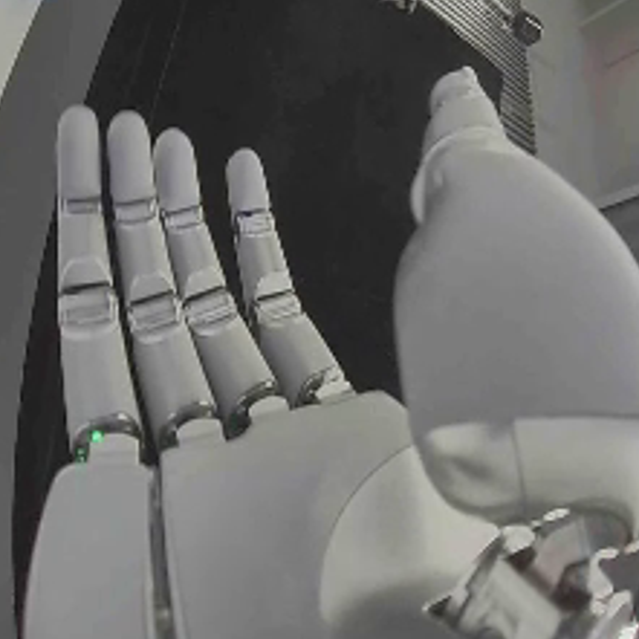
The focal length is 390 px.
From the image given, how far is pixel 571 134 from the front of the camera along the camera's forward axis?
1.97m

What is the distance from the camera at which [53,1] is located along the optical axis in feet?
0.81

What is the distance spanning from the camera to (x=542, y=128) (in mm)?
1897

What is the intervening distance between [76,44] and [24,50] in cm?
19.2

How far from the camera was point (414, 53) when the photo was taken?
3.508 ft

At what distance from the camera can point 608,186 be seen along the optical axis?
1934mm

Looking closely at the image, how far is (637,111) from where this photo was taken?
1748 mm

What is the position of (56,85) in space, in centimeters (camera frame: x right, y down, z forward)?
(-30.4, -18.4, 35.1)

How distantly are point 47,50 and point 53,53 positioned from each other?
2.4cm

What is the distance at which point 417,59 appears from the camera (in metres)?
1.08

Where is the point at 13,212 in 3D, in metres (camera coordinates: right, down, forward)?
(-0.308, -0.061, 0.323)

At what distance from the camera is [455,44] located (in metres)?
1.14

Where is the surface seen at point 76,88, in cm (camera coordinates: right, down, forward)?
(-35.3, -23.3, 45.3)

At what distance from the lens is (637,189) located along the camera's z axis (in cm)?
164.2
